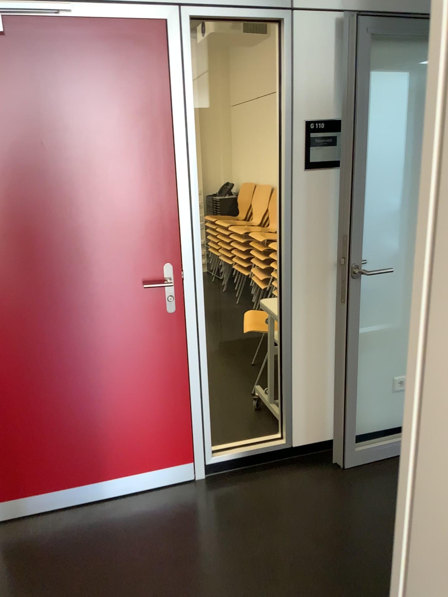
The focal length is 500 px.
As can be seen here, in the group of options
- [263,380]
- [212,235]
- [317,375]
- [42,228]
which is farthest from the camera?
[212,235]

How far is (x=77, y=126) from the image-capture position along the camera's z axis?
1931 mm

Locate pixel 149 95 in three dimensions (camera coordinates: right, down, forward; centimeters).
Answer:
(-29, -78, 198)

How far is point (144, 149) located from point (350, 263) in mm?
1095

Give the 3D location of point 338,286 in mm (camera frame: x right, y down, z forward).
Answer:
(558, -25, 2402)

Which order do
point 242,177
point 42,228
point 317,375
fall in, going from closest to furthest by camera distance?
point 42,228, point 317,375, point 242,177

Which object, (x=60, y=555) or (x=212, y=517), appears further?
(x=212, y=517)

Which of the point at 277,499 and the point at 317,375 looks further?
the point at 317,375

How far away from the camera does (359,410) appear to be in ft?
8.63

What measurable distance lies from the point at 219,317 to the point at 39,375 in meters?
2.57

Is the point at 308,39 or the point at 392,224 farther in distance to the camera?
the point at 392,224

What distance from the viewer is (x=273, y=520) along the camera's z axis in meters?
2.20

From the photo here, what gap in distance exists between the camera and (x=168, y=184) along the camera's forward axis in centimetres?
209

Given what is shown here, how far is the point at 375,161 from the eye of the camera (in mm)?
2332

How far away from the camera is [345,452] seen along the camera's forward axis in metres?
2.53

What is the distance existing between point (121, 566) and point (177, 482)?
0.53 m

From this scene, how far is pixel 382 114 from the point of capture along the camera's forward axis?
2289mm

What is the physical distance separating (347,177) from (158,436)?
150 centimetres

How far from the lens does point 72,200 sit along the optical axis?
2.00 metres

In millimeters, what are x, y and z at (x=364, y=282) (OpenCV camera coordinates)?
(707, -49, 2488)

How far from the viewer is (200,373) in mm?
2352

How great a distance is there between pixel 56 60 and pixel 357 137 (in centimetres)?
128

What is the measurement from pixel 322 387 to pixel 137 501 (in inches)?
42.1
